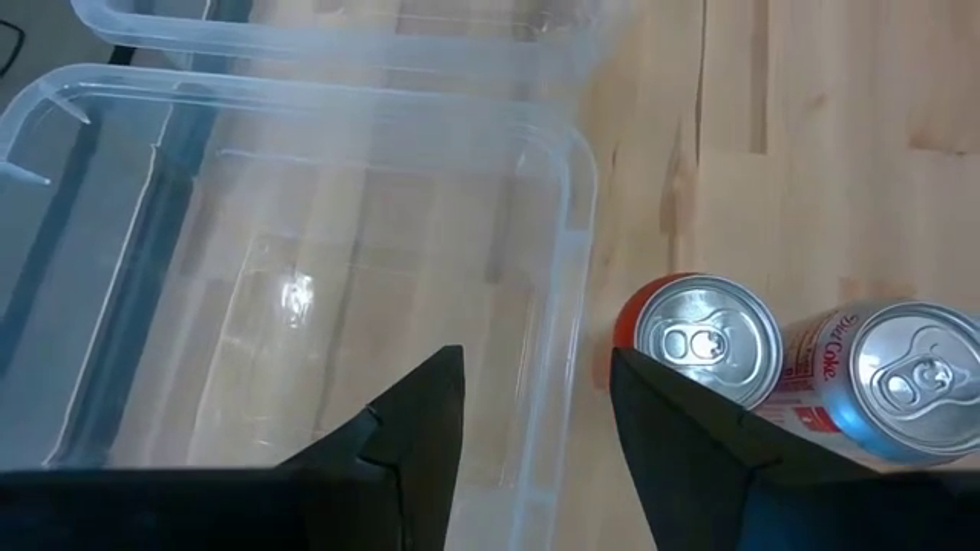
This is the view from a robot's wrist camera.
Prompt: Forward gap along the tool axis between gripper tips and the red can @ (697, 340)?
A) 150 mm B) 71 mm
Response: B)

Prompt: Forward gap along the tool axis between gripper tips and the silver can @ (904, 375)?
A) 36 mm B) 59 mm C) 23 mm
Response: B)

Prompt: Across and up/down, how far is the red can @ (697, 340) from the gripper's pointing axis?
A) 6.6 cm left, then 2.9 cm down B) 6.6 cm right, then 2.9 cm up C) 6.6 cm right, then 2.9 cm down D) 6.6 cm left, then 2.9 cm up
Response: C)

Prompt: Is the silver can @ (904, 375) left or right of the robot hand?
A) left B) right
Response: B)

